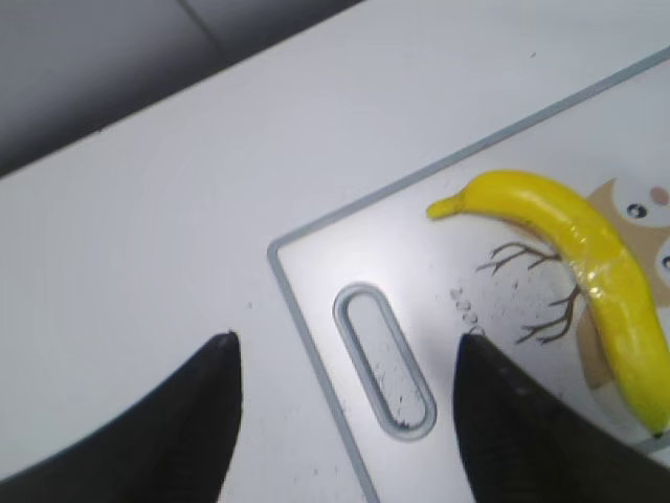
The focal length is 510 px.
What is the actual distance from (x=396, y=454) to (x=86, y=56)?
369mm

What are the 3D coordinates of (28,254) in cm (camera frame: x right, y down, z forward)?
(-25.5, 1.5, 42.8)

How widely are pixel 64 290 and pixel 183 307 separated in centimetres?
10.5

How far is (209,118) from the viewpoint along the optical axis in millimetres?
415

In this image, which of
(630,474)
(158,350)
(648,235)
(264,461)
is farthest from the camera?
(158,350)

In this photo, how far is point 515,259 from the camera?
1.117ft

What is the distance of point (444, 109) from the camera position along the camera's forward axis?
37.6 cm

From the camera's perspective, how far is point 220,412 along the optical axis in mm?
102

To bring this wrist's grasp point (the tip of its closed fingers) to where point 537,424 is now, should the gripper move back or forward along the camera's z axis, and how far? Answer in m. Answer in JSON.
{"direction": "back", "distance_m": 0.039}

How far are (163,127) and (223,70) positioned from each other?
67 mm

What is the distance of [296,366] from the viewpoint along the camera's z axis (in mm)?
366

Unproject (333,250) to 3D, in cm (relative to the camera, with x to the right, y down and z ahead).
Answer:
(-0.3, 1.1, 36.8)

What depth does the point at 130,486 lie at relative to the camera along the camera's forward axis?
0.207 ft

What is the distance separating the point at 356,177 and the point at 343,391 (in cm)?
15.2

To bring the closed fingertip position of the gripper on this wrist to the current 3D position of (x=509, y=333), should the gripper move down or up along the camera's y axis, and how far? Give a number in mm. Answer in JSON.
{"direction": "down", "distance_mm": 31}

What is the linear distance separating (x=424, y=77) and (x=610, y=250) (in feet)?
0.585

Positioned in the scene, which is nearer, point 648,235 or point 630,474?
point 630,474

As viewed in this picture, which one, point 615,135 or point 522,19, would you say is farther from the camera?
point 522,19

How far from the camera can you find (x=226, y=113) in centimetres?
41.2

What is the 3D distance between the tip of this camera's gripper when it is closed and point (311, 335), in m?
0.246

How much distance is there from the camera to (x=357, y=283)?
360 millimetres

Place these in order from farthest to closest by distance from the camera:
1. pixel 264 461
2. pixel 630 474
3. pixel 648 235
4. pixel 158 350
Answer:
1. pixel 158 350
2. pixel 264 461
3. pixel 648 235
4. pixel 630 474

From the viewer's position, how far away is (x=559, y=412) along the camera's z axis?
0.085 meters

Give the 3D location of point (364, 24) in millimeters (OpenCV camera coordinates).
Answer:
(21, -164, 401)

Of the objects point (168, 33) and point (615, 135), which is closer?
point (615, 135)

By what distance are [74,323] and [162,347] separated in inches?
3.10

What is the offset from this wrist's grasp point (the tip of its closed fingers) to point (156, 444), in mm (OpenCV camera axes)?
(-28, -3, -46)
